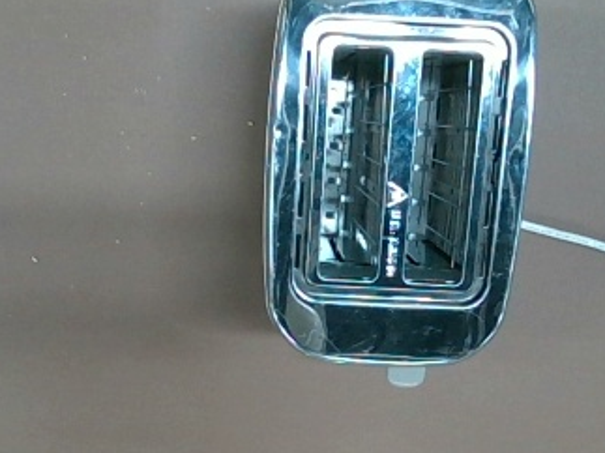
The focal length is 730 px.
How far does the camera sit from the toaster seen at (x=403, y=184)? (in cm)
43.1 cm
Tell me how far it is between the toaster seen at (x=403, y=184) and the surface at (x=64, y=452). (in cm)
41.0 cm
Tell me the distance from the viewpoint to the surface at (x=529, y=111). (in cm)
43.3 cm
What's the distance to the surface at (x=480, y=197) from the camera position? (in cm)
44.0 cm
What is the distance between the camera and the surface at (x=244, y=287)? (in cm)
62.0 cm
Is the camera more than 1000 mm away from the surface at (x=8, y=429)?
no
